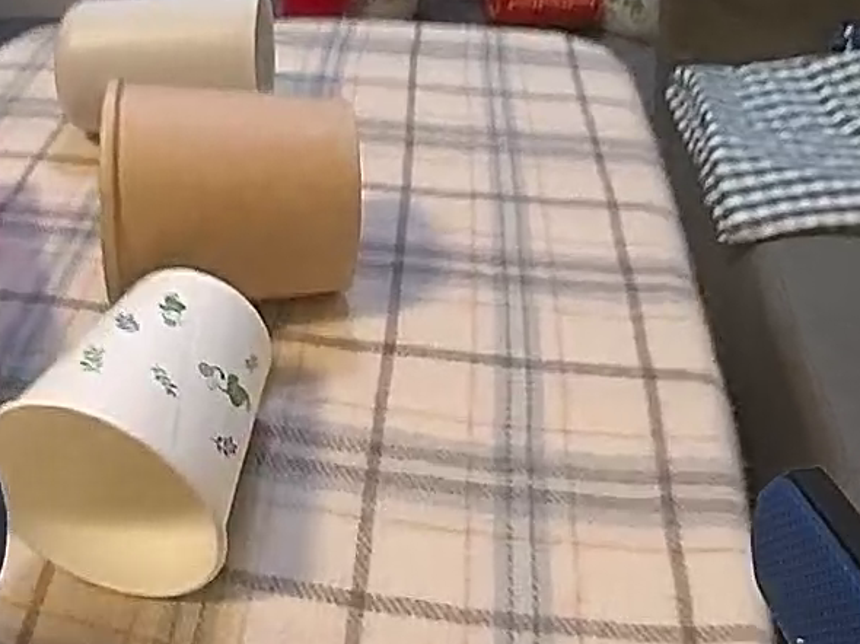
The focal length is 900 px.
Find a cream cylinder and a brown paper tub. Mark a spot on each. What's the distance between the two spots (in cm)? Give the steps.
Cream cylinder: pixel (120, 462), depth ~ 21.8 cm
Brown paper tub: pixel (241, 185), depth ~ 30.1 cm
Offset in the image plane ~ 7.5 cm
Depth offset = 30.1 - 21.8 = 8.3 cm
Total distance = sqrt(offset in the image plane**2 + depth offset**2) = sqrt(7.5**2 + 8.3**2) = 11.2 cm
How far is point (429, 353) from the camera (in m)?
0.325
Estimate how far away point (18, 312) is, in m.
0.340
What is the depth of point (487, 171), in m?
0.427
